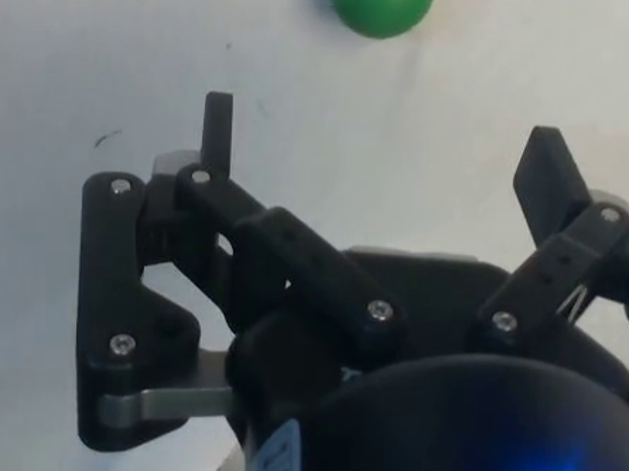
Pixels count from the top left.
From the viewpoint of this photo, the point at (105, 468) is 0.573 m away.
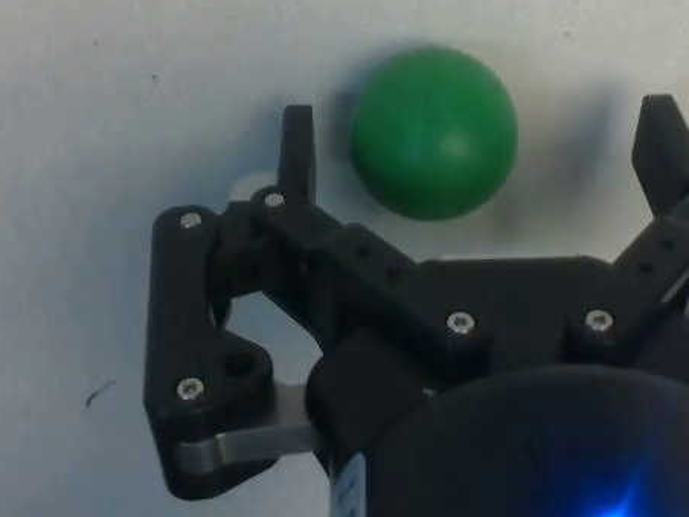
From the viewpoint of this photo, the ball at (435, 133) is 0.217 m away.
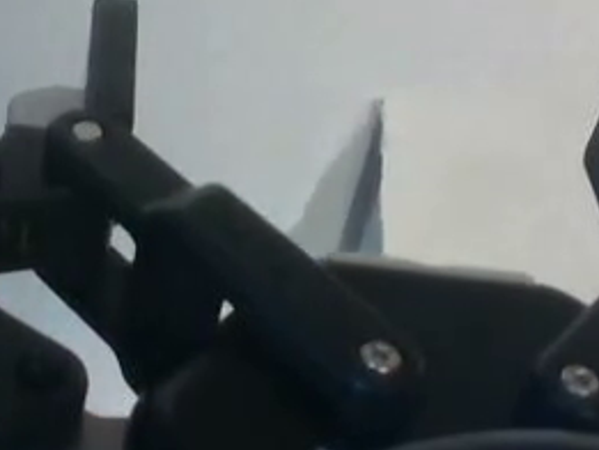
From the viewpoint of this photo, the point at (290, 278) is 0.148 m away.
